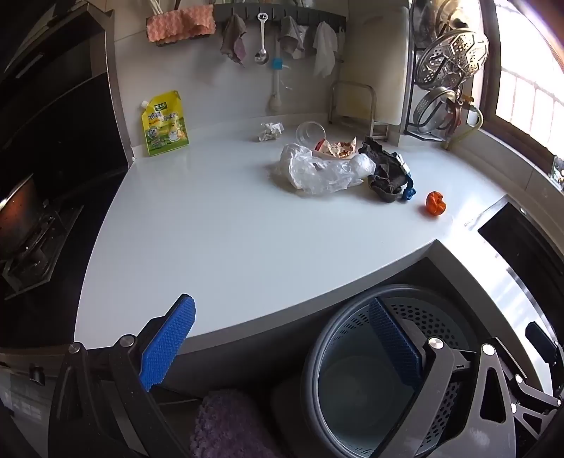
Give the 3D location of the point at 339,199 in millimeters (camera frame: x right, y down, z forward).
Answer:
(88, -56, 319)

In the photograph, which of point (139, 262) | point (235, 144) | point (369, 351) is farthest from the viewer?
point (235, 144)

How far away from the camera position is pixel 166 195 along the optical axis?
0.339m

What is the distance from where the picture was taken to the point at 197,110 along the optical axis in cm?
52.0

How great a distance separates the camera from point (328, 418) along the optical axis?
307 mm

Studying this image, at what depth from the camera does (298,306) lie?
19.5cm

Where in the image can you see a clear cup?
[310, 132]

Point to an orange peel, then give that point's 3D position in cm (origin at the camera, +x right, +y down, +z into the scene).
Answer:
(435,203), at (24.6, -5.1, 28.0)

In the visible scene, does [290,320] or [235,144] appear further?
[235,144]

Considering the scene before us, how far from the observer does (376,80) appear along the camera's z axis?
43.7cm

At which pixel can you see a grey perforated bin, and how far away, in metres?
(356,384), 0.359 metres

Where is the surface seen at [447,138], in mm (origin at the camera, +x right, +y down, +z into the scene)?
(607, -355, 558)

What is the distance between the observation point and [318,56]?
46.8 centimetres

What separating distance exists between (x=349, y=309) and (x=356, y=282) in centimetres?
6.0

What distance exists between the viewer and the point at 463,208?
31.2cm

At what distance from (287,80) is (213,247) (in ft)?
1.969

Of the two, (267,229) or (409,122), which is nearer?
(267,229)

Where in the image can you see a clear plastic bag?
[317, 171]

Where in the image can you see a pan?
[21,215]

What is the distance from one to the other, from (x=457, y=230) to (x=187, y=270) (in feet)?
1.287

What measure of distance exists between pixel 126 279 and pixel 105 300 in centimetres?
3.9

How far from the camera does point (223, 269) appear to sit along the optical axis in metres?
0.221

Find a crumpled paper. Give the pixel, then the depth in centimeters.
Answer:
(270, 131), 49.8 centimeters
